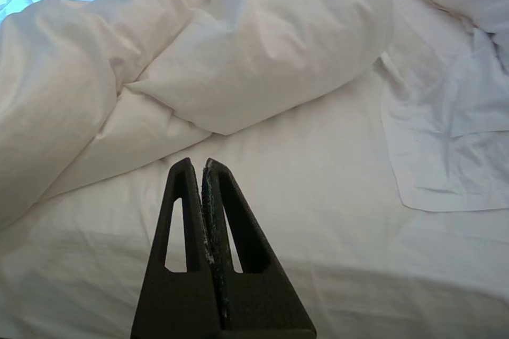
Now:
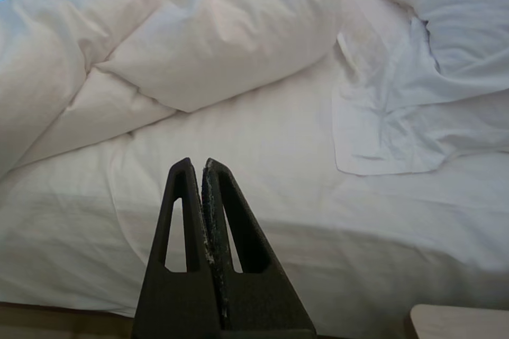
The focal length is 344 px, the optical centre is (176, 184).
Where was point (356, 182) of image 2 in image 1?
[425, 219]
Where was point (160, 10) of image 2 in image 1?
[197, 23]
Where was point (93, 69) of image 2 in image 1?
[124, 90]
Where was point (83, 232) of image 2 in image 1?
[114, 274]
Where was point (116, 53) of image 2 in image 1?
[149, 71]
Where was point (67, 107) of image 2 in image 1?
[97, 135]
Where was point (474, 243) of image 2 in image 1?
out of view
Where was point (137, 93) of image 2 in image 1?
[172, 117]
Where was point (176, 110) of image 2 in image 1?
[212, 133]
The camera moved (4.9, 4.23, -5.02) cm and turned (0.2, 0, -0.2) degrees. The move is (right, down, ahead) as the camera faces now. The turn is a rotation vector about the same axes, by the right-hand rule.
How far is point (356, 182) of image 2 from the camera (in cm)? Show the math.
In image 1: (425, 219)
Lens distortion: small
Corrected for the turn = (425, 219) rotated by (-0.2, 0, 0.2) degrees = (425, 221)
Parallax in x = 425 - 356 = 69 px
Pixels from centre = 425 - 176 = 249 px
Depth = (focal length * move right - pixels from centre * move ahead) / parallax = (344 * 4.9 - 249 * (-5.02)) / 69 = (1685.6 - (-1249.98)) / 69 = 2935.58 / 69 = 42.5 cm
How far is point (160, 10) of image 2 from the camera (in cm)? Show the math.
In image 1: (197, 23)
Lens distortion: small
Corrected for the turn = (197, 23) rotated by (-0.2, 0, 0.2) degrees = (198, 25)
Parallax in x = 198 - 160 = 38 px
Pixels from centre = 198 - 176 = 22 px
Depth = (focal length * move right - pixels from centre * move ahead) / parallax = (344 * 4.9 - 22 * (-5.02)) / 38 = (1685.6 - (-110.44)) / 38 = 1796.04 / 38 = 47.3 cm
